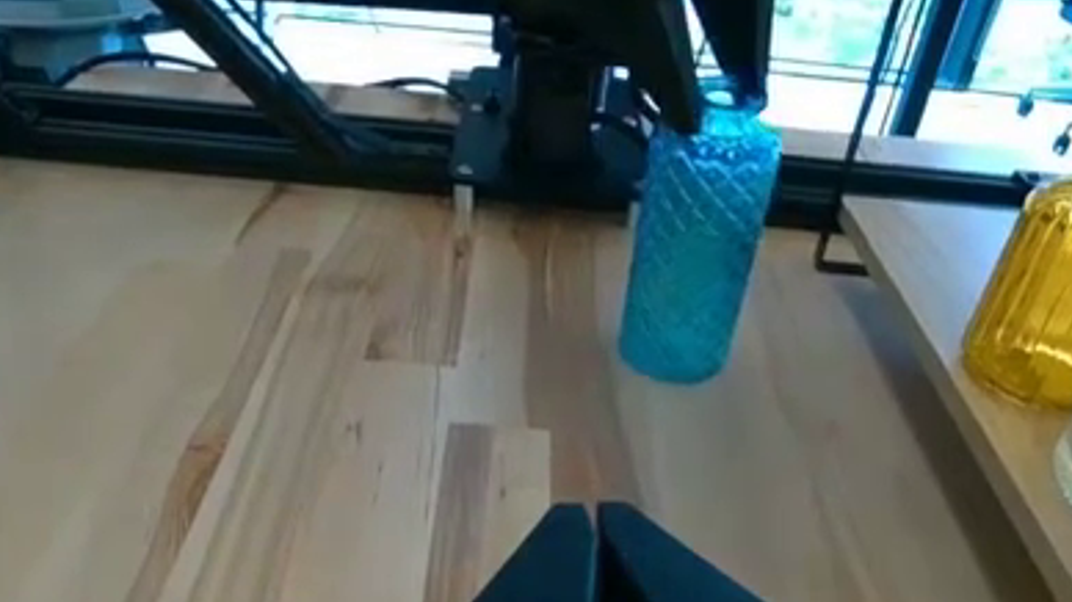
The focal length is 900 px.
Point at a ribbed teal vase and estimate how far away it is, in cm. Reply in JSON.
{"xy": [711, 167], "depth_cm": 36.0}
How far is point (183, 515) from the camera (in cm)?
33.2
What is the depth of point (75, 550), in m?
0.315
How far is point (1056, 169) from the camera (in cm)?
62.8
